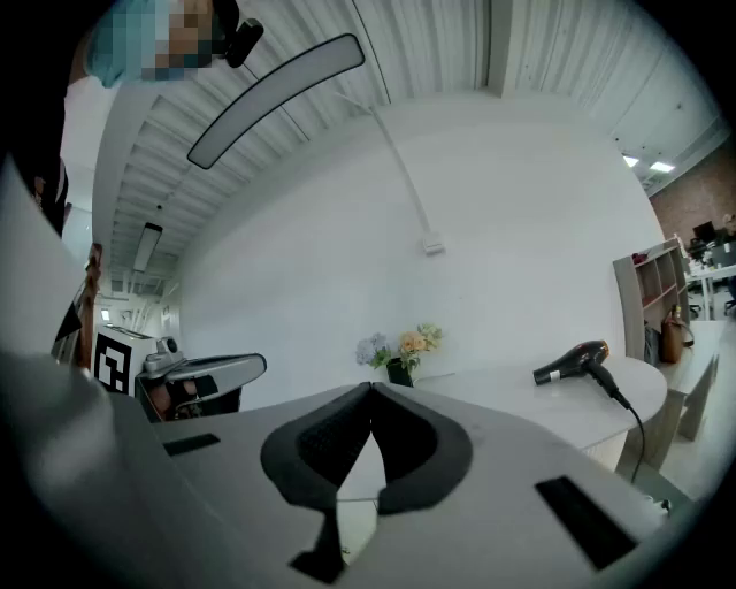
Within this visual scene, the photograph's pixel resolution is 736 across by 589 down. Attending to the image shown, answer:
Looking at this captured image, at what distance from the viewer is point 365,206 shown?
0.915m

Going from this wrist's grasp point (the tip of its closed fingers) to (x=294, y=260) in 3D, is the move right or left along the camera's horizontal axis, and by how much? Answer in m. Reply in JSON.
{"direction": "left", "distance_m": 0.458}

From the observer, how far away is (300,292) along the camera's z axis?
3.246 ft

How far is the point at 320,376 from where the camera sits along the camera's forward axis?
35.52 inches

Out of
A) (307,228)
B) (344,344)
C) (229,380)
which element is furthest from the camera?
(307,228)

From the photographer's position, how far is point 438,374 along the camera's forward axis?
2.366ft

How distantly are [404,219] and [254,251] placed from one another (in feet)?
3.608

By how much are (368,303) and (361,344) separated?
285 mm

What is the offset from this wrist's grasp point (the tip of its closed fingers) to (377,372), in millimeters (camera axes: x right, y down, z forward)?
(49, 321, 701)

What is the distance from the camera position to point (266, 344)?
1.045m

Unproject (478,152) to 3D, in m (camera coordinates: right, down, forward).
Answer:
(0.648, -0.847, 0.746)

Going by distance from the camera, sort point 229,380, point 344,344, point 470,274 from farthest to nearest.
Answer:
point 344,344 → point 470,274 → point 229,380

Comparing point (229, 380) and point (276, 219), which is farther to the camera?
point (276, 219)

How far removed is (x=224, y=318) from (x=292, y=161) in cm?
144.3

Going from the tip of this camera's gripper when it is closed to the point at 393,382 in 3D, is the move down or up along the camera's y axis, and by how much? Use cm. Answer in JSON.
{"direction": "down", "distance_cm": 31.2}

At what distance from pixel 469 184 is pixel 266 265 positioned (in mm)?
1357

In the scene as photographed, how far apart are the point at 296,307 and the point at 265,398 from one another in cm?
72.8

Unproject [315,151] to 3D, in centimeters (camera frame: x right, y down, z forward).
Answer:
(-42.7, -115.5, 111.6)

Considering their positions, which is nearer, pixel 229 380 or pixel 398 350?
pixel 229 380

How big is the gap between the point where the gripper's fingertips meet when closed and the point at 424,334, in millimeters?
578

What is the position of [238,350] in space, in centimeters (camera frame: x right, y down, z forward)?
(-101.1, 42.2, 112.7)

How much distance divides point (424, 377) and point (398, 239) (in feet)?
2.218

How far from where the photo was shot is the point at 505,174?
69.5cm

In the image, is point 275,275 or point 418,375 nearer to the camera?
point 418,375

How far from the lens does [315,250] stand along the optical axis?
0.985 m

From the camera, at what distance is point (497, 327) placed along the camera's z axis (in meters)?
0.666

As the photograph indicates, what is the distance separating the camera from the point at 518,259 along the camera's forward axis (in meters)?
0.660
